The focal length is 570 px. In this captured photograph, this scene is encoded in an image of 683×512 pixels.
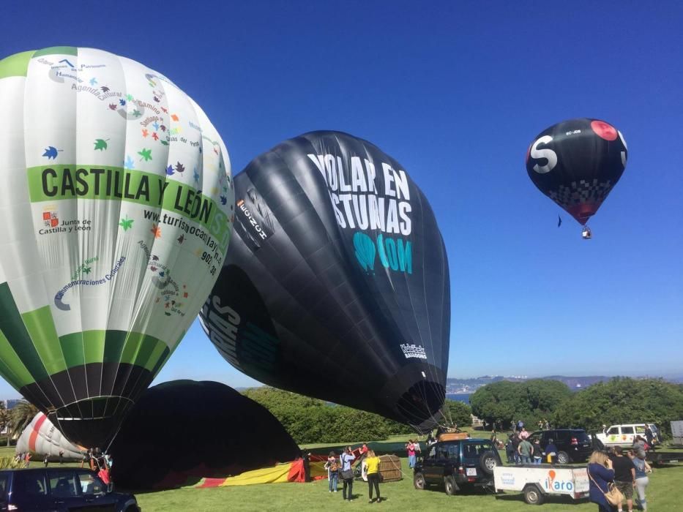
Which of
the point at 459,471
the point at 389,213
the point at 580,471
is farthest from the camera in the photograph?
the point at 389,213

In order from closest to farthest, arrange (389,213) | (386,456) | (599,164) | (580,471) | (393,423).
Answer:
(580,471), (386,456), (389,213), (599,164), (393,423)

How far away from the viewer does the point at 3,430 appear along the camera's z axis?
181ft

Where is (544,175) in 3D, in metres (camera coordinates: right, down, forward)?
(10.00, -3.99, 28.17)

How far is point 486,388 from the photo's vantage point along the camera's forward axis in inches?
2368

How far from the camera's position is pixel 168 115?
14.5 m

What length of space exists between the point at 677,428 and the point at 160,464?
22.1m

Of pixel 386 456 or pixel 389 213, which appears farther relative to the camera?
pixel 389 213

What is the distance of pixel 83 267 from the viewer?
12531 mm

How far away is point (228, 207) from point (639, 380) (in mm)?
29297

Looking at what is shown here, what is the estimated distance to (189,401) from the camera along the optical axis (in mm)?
18484

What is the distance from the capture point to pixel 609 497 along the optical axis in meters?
7.88

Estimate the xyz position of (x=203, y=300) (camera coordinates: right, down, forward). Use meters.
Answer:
(-3.67, 1.19, 15.16)

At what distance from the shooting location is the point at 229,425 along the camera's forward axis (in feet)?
59.0

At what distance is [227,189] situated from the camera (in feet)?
52.5

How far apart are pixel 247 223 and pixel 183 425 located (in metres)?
7.00

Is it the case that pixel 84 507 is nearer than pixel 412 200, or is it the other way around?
pixel 84 507

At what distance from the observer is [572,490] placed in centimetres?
1123

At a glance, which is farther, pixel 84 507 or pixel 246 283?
pixel 246 283

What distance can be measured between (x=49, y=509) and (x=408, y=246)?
15.0 metres

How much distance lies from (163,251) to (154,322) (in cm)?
169

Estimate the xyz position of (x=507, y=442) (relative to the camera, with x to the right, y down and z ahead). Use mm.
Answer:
(5276, 5938, 18141)

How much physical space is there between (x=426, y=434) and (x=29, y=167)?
45.9ft
